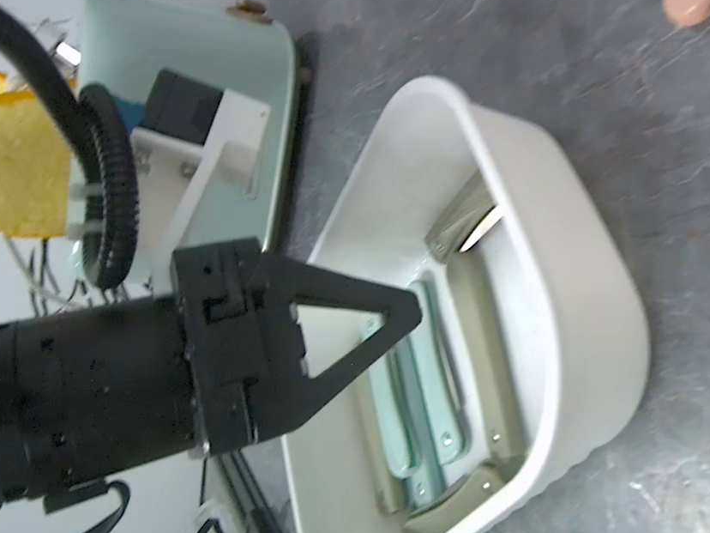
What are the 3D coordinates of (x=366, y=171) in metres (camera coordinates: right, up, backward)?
(0.008, 0.044, -0.290)

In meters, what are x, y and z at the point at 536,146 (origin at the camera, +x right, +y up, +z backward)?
(0.074, 0.046, -0.225)

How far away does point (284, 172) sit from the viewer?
54.9cm

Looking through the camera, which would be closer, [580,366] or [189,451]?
[580,366]

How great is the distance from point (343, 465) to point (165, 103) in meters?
0.215

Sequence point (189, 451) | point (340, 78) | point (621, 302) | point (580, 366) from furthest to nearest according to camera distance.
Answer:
point (340, 78), point (189, 451), point (621, 302), point (580, 366)

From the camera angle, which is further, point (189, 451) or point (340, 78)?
point (340, 78)

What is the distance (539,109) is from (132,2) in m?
0.362

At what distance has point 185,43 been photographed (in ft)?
1.635

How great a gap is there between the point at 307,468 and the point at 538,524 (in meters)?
0.148

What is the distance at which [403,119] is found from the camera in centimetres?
26.1

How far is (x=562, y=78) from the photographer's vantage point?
246 mm

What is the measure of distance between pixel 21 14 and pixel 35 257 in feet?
0.736

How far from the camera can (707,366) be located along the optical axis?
0.181 metres

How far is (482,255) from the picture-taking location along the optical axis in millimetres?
302

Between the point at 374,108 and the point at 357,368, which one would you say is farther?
the point at 374,108

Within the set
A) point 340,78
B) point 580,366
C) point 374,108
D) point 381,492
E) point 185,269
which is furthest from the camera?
point 340,78

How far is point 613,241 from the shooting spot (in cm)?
22.0

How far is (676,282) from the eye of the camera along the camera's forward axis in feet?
0.631

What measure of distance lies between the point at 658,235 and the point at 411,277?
18.3 cm

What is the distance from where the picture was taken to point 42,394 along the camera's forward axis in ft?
0.711

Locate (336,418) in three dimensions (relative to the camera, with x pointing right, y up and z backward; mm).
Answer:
(-6, -85, -380)

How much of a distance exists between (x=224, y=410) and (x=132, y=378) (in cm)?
3.4
